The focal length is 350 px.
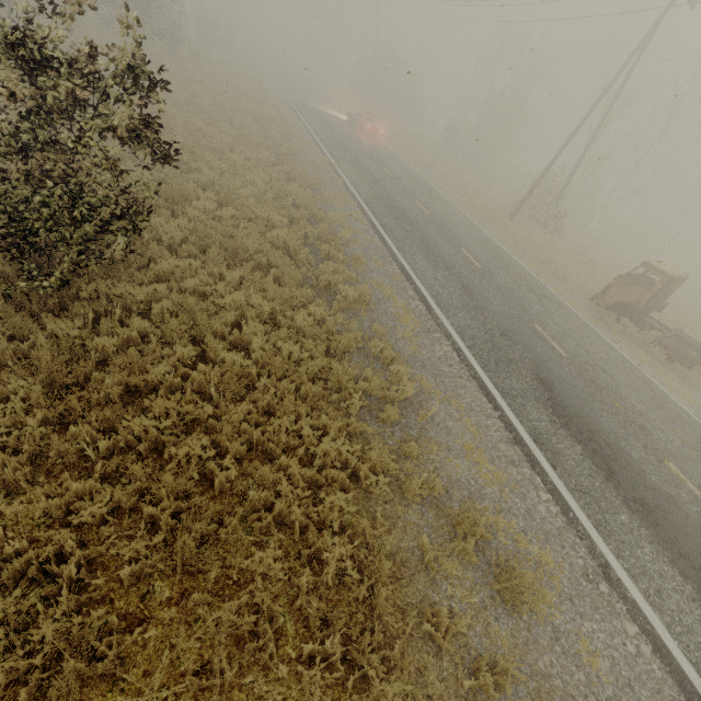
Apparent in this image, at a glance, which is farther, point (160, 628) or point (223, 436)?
point (223, 436)

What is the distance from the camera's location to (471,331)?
9.89 m

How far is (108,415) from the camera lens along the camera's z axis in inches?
192

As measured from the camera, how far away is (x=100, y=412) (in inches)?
187

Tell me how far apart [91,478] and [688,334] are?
20.2 metres

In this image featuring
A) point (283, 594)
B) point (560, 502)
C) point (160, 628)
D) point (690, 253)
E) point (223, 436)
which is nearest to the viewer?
point (160, 628)

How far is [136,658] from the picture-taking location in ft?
11.5

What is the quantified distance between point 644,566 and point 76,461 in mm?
8847

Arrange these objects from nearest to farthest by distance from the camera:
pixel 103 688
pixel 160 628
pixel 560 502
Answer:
pixel 103 688, pixel 160 628, pixel 560 502

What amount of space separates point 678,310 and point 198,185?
24.5 meters

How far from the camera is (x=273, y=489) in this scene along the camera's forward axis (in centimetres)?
512

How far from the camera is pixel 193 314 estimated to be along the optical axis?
6.56 m

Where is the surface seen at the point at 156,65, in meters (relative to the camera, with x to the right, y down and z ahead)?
(-12.41, -18.21, 22.38)

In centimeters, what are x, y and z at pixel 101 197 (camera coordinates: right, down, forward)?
(-377, -231, 530)

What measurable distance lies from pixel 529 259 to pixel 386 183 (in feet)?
27.9

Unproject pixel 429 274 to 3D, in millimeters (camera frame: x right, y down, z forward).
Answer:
(2699, -2588, 11914)

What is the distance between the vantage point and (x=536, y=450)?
281 inches

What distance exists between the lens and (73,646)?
3439 millimetres

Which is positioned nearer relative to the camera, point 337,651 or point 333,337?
point 337,651

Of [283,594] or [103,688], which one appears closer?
[103,688]

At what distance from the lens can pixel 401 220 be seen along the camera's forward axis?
15141 millimetres

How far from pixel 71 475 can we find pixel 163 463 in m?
1.05
